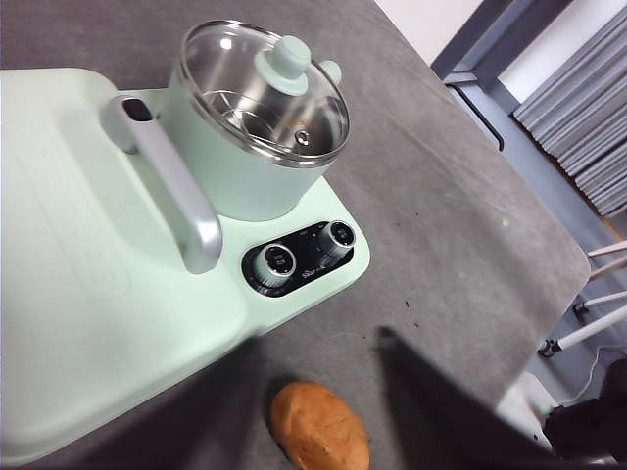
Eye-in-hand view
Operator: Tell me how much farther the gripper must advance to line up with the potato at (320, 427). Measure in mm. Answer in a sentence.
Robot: Only counting the approach direction, the potato at (320, 427) is forward of the fingertip plane by 166mm.
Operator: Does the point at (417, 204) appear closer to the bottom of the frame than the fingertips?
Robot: No.
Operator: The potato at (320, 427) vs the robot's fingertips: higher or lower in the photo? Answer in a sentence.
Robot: The potato at (320, 427) is lower in the photo.
